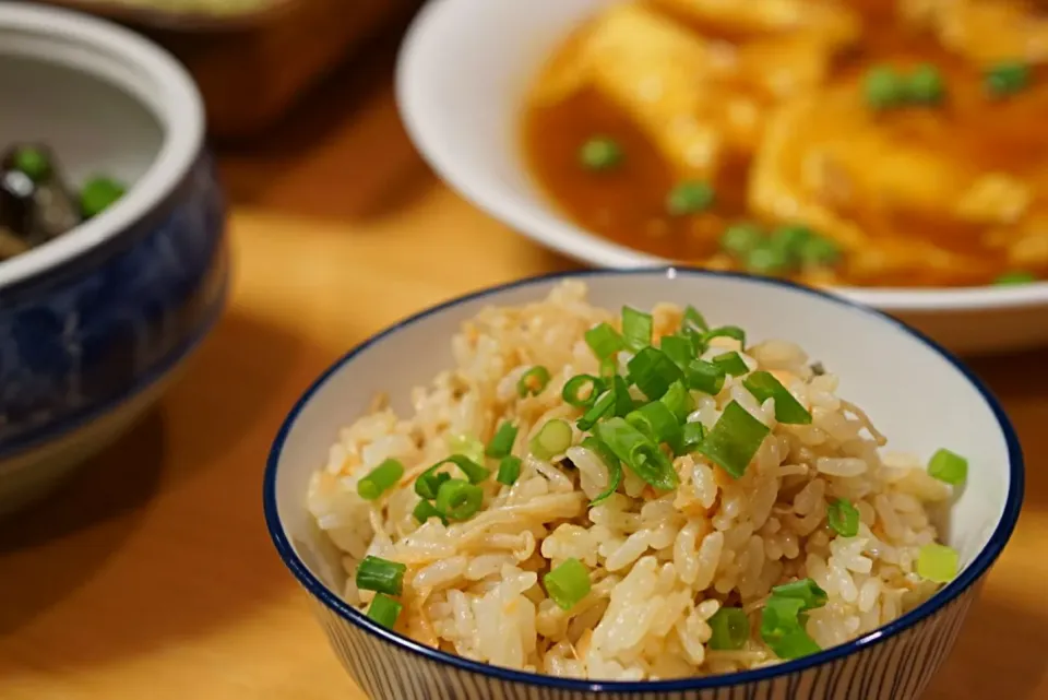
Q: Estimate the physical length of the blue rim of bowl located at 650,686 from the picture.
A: 110 mm.
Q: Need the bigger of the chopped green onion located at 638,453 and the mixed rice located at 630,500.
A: The mixed rice.
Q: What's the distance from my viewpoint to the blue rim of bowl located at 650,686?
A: 247 mm.
